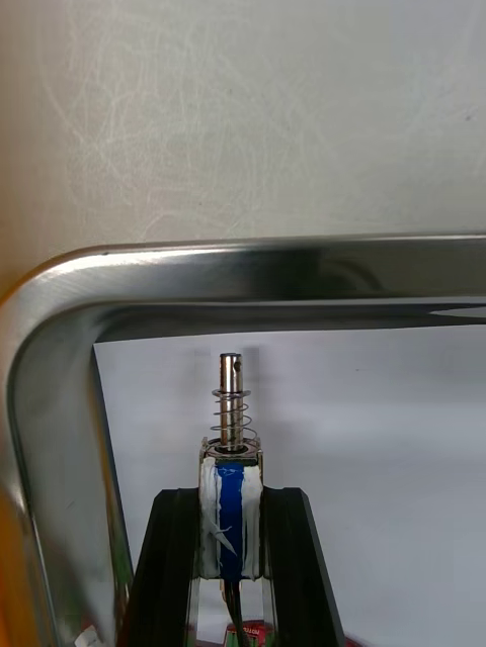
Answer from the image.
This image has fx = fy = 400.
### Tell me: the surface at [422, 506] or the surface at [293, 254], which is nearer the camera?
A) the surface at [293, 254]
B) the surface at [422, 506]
A) the surface at [293, 254]

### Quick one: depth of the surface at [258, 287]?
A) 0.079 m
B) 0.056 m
A) 0.079 m

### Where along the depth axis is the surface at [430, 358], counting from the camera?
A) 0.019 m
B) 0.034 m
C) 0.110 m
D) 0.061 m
C) 0.110 m

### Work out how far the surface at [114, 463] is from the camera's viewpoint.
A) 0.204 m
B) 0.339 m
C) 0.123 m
C) 0.123 m

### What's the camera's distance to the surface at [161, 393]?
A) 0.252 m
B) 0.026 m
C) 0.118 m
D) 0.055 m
C) 0.118 m

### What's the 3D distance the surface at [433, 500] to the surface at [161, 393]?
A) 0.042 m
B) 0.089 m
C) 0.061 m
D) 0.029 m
B) 0.089 m

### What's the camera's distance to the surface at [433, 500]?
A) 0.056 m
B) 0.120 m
B) 0.120 m

